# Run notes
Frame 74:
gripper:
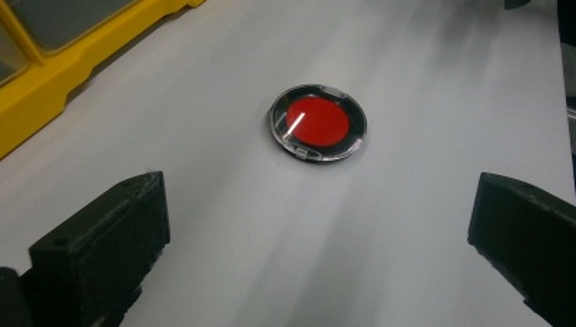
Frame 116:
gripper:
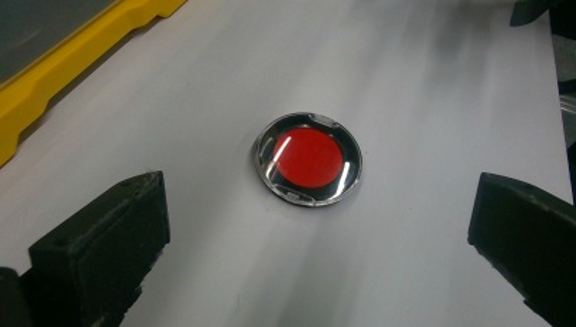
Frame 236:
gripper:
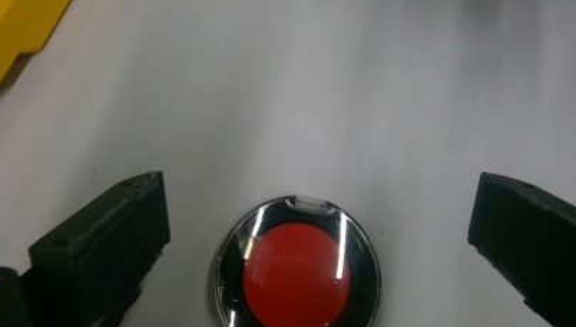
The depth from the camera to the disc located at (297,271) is 4.7 inches.
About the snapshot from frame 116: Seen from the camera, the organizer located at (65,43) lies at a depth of 7.3 inches.
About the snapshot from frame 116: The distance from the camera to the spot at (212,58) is 9.1 inches.
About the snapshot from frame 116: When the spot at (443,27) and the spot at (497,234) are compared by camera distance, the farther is the spot at (443,27).
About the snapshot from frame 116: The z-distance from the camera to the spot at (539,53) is 10.8 inches.
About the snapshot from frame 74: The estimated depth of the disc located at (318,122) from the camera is 7.9 inches.
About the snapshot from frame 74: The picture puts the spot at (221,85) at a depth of 8.9 inches.
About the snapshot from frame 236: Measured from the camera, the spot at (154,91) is 6.1 inches away.
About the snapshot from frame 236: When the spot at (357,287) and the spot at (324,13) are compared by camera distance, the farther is the spot at (324,13).
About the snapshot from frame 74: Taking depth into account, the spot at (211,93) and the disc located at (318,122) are 3.1 inches apart.
